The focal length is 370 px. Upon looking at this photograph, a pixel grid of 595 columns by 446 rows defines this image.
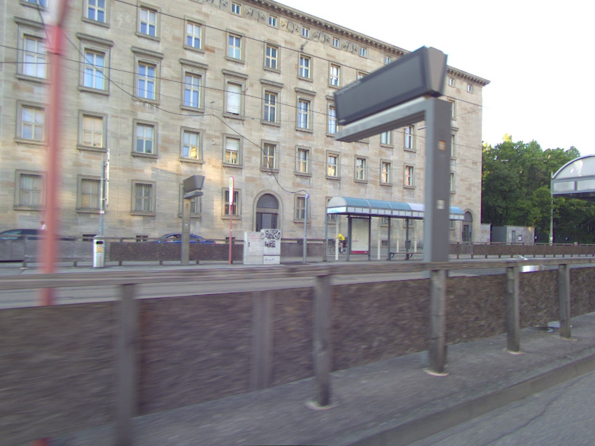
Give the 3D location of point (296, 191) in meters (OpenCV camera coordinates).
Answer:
(-0.07, -2.73, 32.85)

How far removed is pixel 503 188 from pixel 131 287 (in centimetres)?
5963

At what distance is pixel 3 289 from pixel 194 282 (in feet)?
14.3

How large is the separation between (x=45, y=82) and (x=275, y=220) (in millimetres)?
30129

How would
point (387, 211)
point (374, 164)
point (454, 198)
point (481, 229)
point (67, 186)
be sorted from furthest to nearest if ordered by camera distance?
point (481, 229), point (454, 198), point (374, 164), point (67, 186), point (387, 211)

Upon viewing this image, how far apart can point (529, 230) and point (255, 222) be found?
132 ft

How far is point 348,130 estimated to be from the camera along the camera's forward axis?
4986 millimetres

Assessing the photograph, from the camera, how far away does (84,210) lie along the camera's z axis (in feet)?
79.8

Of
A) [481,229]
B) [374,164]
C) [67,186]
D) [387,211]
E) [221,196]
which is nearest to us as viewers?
[387,211]

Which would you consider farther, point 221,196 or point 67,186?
point 221,196

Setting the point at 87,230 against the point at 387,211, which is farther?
the point at 87,230

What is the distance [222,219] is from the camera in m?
29.3

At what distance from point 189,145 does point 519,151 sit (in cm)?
5060

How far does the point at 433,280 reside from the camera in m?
3.66

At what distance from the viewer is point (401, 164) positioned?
3954 cm

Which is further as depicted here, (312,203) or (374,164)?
(374,164)

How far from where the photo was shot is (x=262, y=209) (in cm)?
3141

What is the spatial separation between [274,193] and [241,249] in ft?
54.4

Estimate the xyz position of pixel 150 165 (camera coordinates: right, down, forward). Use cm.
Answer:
(-1076, -405, 2656)

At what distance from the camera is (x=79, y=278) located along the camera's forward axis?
31.7 ft

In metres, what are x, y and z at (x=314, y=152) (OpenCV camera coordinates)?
(1.54, -6.27, 33.83)

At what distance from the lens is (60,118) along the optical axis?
214 centimetres

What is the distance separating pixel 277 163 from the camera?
31924 mm
